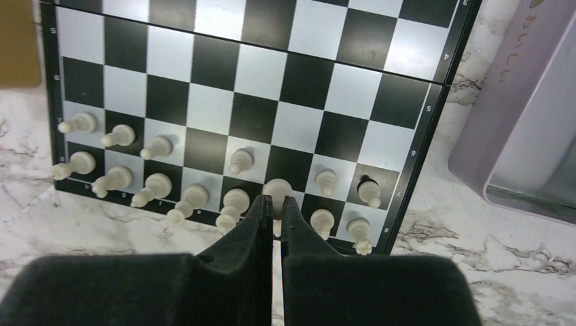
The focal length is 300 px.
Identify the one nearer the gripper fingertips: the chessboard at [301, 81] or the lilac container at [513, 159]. chessboard
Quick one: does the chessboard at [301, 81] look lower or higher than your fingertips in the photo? higher
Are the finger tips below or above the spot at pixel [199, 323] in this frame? above
